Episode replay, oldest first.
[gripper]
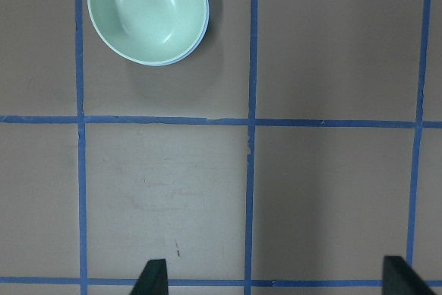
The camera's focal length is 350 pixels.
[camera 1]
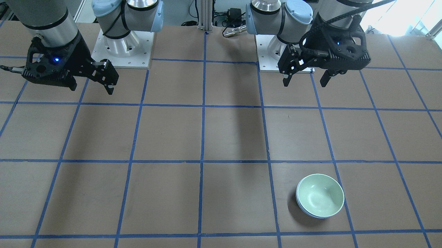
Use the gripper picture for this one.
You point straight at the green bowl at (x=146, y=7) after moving 6 inches left and 8 inches up.
